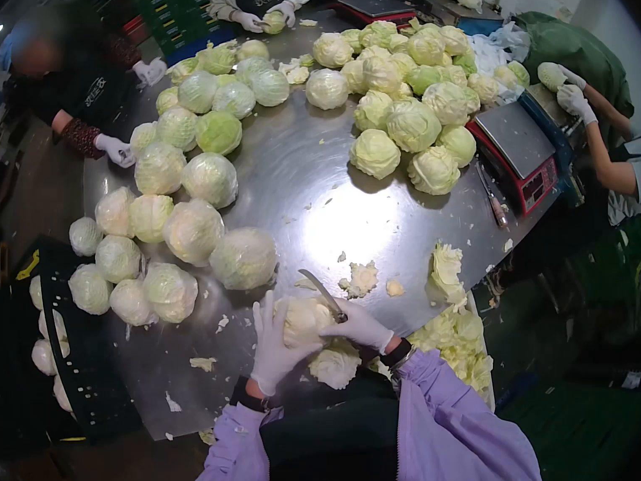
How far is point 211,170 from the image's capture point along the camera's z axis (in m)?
0.53

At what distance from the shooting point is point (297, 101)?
0.72 m

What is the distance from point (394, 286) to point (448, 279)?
0.14m

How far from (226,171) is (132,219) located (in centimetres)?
27.2

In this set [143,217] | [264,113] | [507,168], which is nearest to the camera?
[143,217]

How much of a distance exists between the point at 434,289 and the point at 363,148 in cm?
35.8

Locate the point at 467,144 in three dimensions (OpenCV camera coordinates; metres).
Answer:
(0.376, -0.239, 0.547)

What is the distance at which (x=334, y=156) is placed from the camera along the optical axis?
65.9 centimetres

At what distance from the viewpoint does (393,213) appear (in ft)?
2.00

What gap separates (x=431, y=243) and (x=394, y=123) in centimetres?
29.2

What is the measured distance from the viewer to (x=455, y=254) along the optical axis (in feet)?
1.84

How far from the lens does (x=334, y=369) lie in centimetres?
49.9

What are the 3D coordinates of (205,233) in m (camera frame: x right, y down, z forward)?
(-0.233, -0.014, 0.489)

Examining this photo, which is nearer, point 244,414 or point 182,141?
point 244,414

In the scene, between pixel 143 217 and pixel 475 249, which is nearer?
pixel 143 217

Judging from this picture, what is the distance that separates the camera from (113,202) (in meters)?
0.51

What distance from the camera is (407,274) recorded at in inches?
22.48

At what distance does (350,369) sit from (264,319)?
208 millimetres

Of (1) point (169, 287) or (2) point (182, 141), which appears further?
(2) point (182, 141)

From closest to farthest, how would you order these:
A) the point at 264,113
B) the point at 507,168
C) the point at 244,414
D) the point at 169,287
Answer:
the point at 244,414 < the point at 169,287 < the point at 507,168 < the point at 264,113

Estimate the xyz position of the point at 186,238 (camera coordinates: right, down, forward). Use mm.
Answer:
(-271, -3, 476)

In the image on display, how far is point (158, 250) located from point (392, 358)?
67.2 cm

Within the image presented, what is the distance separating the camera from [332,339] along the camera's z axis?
0.52m
